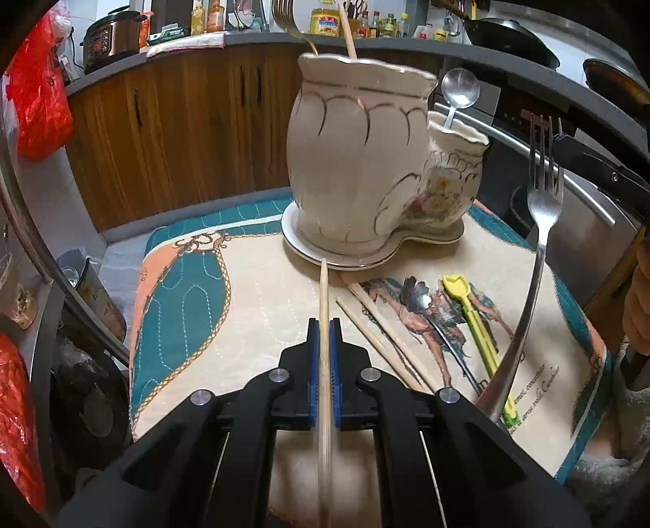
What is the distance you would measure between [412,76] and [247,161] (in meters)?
0.990

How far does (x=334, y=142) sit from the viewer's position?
0.393 ft

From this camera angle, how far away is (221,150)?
865 millimetres

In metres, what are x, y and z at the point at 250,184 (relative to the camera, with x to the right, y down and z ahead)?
(-0.316, -0.364, 1.036)

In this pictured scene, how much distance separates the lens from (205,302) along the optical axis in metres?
0.165

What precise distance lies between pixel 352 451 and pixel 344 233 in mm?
137

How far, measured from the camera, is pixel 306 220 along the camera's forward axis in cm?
18.1

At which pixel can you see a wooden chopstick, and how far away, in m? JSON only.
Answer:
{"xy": [323, 293], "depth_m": 0.144}

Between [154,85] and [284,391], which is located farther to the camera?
[154,85]

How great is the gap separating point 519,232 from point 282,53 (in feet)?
3.123

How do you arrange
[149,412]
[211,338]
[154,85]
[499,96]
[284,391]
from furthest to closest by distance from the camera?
[154,85] > [499,96] > [211,338] > [149,412] > [284,391]

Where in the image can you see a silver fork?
(542, 211)

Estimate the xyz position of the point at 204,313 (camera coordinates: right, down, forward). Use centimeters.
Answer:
(-8.2, 3.2, 15.9)

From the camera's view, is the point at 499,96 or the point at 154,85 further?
the point at 154,85

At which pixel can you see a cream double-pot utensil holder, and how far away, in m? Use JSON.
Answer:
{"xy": [349, 162], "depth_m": 0.125}

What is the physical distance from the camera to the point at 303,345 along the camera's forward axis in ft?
0.332

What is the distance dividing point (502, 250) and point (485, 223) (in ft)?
0.165

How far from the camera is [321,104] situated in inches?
4.41

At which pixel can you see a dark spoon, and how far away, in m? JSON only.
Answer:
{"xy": [422, 305], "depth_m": 0.183}

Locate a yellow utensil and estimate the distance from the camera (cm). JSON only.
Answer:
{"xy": [475, 320], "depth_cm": 16.9}

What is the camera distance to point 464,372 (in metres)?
0.144

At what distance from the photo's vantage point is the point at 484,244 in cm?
24.5
